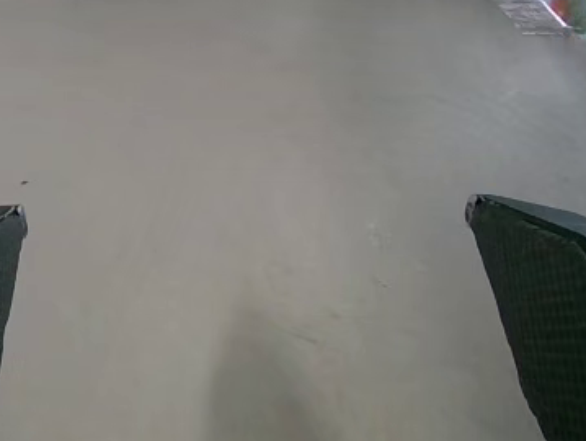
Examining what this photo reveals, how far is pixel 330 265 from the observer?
6.62 inches

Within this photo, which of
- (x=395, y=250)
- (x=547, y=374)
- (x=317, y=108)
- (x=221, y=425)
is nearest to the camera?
(x=547, y=374)

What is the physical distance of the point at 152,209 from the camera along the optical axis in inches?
7.13

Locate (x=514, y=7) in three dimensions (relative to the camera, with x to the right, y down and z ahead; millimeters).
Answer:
(106, -102, 315)

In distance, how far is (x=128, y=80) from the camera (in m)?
0.240

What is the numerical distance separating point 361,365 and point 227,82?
0.134m

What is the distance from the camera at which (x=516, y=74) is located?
25.9cm

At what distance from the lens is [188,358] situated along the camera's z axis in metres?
0.142

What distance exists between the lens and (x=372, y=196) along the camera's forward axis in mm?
192

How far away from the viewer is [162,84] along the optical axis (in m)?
0.238

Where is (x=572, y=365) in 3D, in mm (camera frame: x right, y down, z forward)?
(32, 17, 81)

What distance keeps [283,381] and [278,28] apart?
187mm

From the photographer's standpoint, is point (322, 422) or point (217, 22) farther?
point (217, 22)

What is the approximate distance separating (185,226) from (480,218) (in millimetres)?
93

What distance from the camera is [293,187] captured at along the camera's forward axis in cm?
19.3

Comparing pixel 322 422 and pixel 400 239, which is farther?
pixel 400 239

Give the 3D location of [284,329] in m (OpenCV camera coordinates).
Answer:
(-0.002, 0.025, 0.151)

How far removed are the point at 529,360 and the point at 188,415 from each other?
70 millimetres

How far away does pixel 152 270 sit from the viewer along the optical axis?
16.2 cm

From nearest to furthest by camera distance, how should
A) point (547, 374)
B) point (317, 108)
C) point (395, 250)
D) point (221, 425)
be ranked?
1. point (547, 374)
2. point (221, 425)
3. point (395, 250)
4. point (317, 108)

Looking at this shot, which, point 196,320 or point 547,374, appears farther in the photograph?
point 196,320

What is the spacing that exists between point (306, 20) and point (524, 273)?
22.6 centimetres

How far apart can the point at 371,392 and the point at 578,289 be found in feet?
0.225
